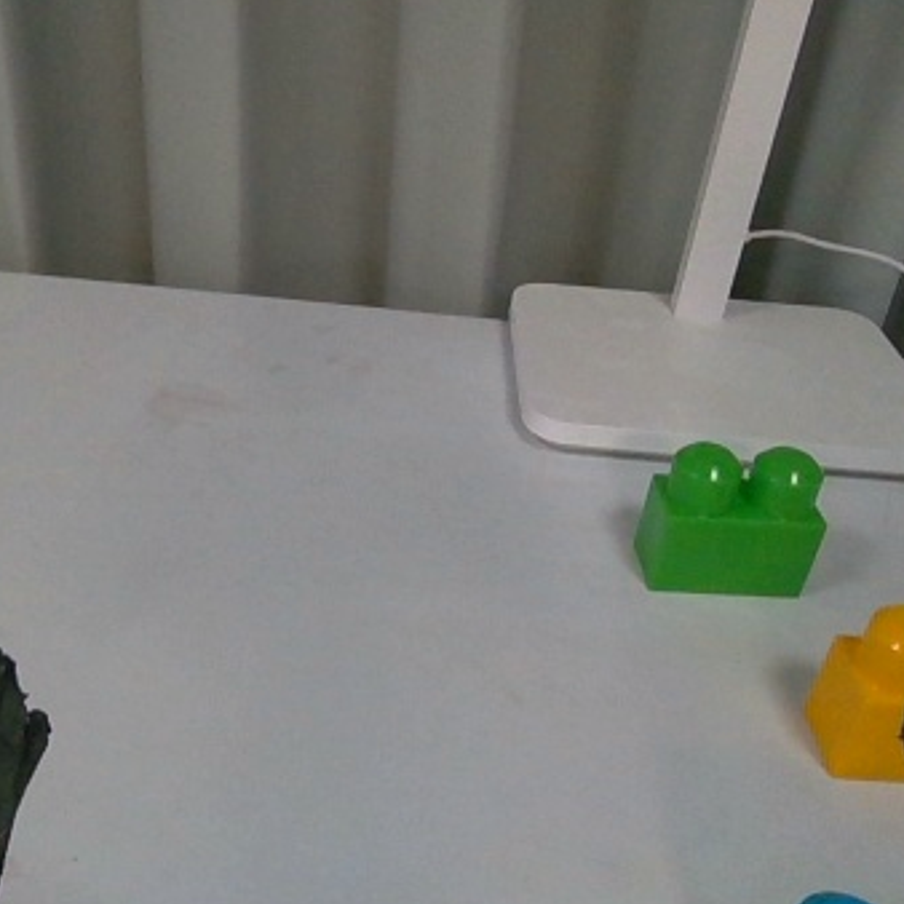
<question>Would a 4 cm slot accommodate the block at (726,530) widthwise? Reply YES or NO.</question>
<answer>NO</answer>
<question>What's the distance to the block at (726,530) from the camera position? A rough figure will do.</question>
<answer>43 cm</answer>
